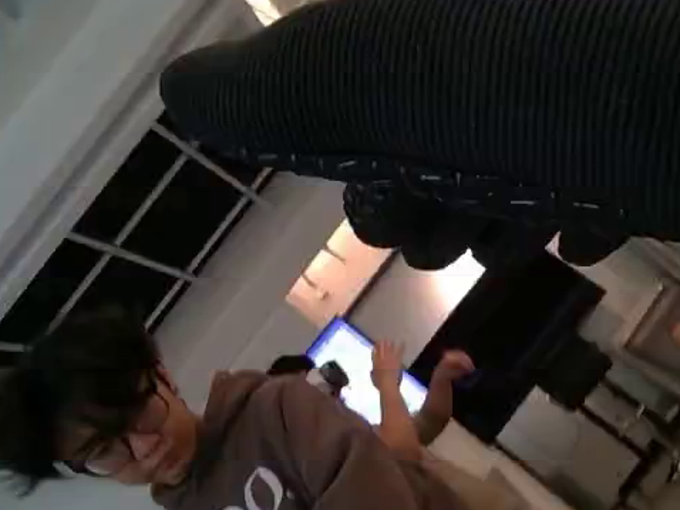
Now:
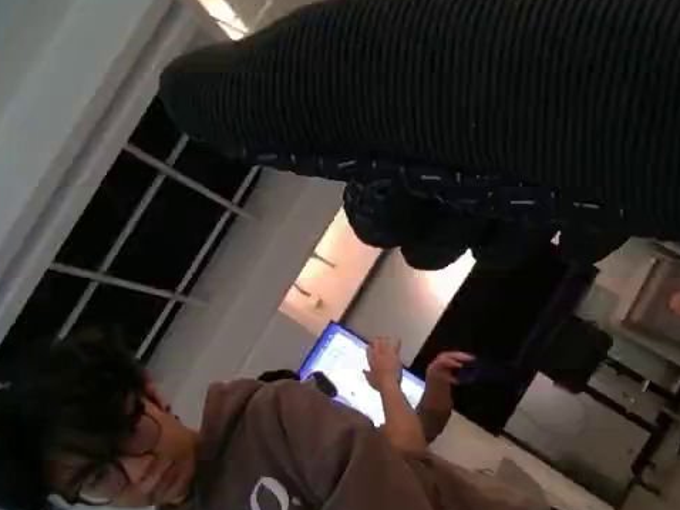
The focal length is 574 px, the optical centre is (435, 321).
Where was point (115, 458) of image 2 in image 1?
[124, 433]
